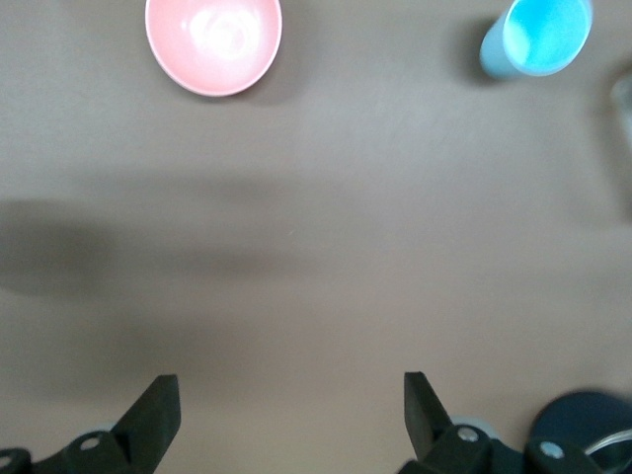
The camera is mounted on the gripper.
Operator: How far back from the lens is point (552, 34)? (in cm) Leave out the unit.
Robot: 38
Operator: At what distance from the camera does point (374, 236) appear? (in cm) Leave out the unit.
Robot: 47
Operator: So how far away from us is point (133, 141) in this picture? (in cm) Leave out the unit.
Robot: 45
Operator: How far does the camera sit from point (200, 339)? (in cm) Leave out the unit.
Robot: 51
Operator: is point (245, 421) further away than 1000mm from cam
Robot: No.
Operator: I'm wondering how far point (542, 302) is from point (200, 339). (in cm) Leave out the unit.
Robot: 45
